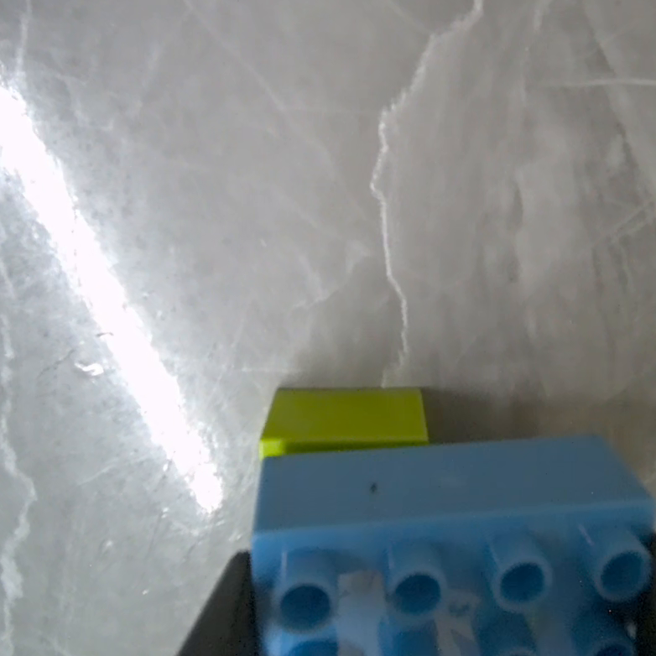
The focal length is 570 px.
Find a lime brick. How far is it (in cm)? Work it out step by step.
Position in the image: (345, 422)
Opposite edges: (265, 423), (424, 411)
Size in pixels = √((424 − 265)² + (423 − 411)²) = 159 px
Actual size ≈ 3.2 cm
Distance = focal length × actual size / size in pixels = 570 × 3.2 / 159 = 11.5 cm
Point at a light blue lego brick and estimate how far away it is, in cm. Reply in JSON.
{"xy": [455, 497], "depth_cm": 8.8}
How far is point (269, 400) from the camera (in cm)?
12.3
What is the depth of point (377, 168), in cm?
11.1
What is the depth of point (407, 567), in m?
0.08
